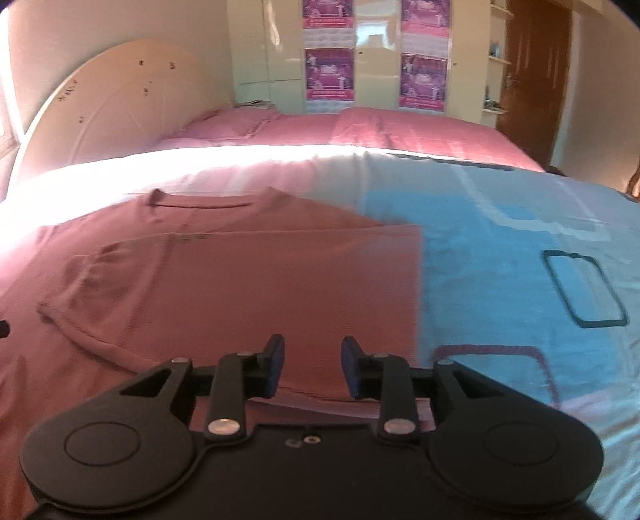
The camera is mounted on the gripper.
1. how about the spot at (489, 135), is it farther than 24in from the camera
Yes
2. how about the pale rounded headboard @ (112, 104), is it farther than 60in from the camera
No
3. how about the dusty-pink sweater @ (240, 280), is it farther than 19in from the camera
No
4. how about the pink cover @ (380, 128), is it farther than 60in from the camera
No
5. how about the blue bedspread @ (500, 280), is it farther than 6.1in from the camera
Yes
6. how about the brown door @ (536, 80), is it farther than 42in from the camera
Yes
